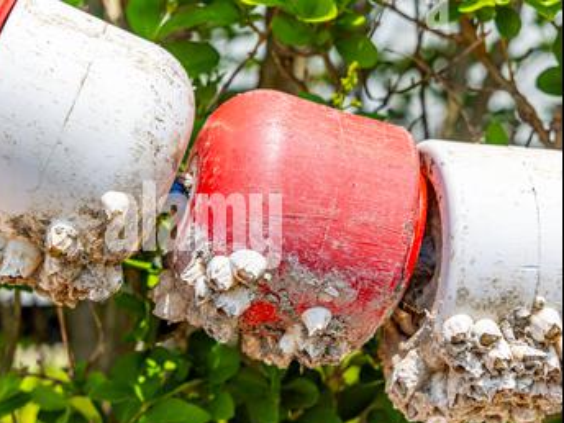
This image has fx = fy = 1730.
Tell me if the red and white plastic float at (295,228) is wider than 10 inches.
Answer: No
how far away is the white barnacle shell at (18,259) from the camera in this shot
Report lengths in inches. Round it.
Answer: 37 inches
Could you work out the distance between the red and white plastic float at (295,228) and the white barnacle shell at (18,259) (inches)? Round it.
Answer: 6 inches
